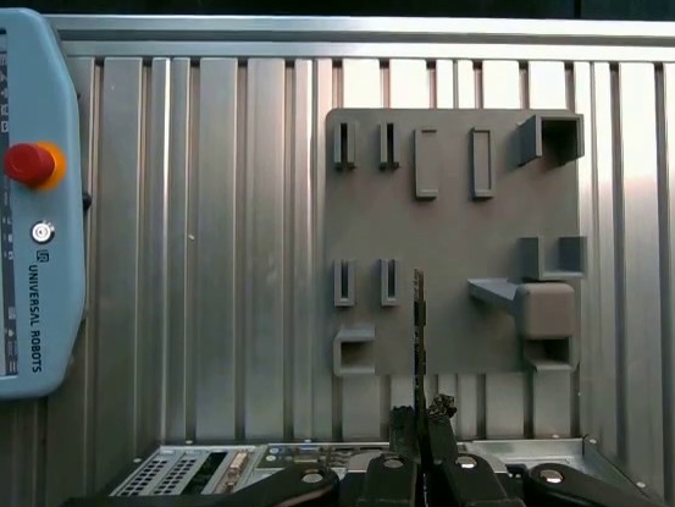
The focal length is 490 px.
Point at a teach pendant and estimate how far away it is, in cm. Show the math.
Pixel: (36, 208)
Opposite edges: (42, 17), (42, 395)
Size in the image = 395 - 17 = 378 px
Physical size ≈ 28.4 cm
Distance from the camera = focal length * physical size / size in the image = 490 * 28.4 / 378 = 36.8 cm
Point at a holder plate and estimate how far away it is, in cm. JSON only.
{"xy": [451, 233], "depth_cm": 39.6}
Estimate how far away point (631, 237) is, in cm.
40.8
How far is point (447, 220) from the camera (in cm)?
39.6
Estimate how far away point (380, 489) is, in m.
0.10
